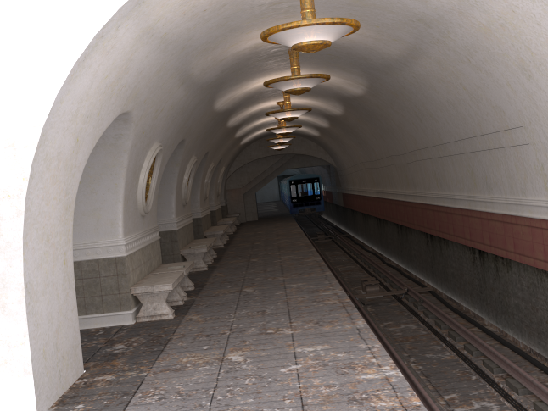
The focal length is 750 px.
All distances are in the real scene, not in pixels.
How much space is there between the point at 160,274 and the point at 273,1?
5135mm

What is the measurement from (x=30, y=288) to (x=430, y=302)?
949 cm

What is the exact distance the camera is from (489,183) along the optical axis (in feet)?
38.4

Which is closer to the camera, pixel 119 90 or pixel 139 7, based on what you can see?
pixel 139 7

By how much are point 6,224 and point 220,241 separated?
14953 mm

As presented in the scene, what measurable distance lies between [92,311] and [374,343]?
461 centimetres

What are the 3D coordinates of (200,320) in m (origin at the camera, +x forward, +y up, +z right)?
(10.43, -1.59, -1.01)

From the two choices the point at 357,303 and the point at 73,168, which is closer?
the point at 73,168

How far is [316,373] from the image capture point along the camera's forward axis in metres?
6.99

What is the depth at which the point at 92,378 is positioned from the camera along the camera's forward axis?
771 centimetres

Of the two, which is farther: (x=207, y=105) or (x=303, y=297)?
(x=207, y=105)

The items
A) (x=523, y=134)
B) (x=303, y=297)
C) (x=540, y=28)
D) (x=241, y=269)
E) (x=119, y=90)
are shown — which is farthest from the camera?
(x=241, y=269)

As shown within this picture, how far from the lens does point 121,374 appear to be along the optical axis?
25.4 feet

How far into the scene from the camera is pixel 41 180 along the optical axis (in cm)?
673

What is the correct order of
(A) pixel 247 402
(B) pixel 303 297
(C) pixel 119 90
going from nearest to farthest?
(A) pixel 247 402 < (C) pixel 119 90 < (B) pixel 303 297

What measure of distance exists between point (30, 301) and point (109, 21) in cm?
250

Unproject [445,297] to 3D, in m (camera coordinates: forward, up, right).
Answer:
(16.02, -1.96, 3.64)

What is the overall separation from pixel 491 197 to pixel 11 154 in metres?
7.17

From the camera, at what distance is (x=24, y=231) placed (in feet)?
21.0

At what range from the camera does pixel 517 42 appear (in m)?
7.97

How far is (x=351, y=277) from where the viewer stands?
70.8 ft

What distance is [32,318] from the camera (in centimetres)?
654

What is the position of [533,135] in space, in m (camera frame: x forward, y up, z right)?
(9.25, 0.87, 3.19)
